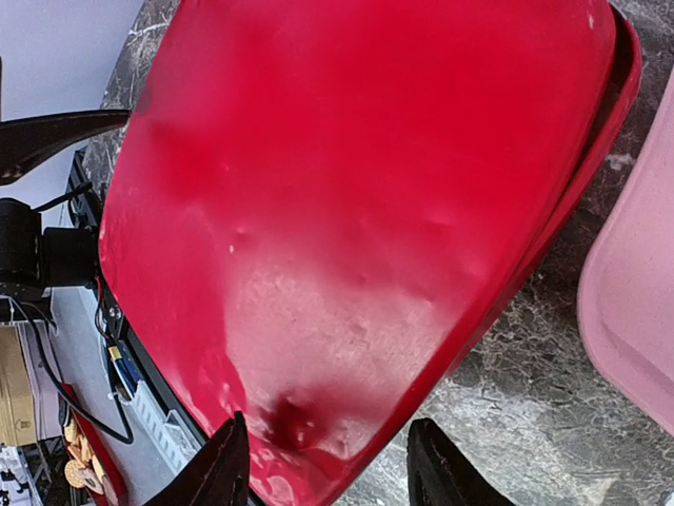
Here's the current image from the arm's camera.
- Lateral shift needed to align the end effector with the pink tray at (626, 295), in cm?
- Around 10.7 centimetres right.
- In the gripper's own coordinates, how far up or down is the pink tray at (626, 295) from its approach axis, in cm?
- Shift 3.1 centimetres up.
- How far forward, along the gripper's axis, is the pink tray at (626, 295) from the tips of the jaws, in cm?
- Close to 2.1 centimetres.
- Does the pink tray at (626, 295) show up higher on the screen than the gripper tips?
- Yes.
